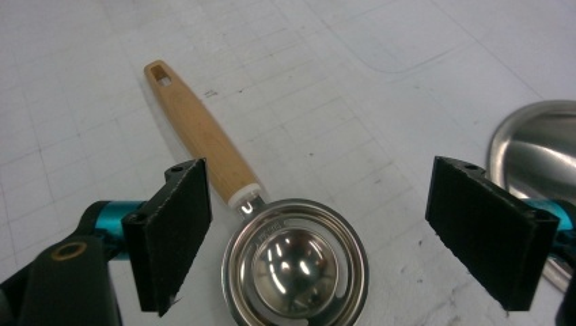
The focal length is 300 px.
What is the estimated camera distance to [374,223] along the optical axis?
0.172 metres

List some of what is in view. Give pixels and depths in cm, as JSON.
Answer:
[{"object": "steel bowl", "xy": [295, 265], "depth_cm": 15.0}, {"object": "handle", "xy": [200, 136], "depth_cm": 17.1}]

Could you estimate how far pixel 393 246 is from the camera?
16.7 centimetres

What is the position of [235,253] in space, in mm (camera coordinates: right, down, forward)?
(-27, 46, 151)

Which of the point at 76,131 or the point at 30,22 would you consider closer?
the point at 76,131

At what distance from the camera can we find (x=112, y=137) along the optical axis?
19.1 cm

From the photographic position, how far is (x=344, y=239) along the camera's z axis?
0.156m

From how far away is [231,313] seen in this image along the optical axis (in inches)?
5.53

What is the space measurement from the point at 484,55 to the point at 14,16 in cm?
37.5

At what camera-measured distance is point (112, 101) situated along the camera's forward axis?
203 millimetres

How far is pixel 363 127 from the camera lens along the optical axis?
0.200 meters

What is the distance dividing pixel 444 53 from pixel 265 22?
146 millimetres

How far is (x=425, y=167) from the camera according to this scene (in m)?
0.188

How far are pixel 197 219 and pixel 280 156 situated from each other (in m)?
0.102

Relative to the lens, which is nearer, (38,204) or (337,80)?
(38,204)

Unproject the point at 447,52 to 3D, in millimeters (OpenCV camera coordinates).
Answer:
(127, -88, 233)

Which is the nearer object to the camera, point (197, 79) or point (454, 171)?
point (454, 171)

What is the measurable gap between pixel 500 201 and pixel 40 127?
0.816 ft
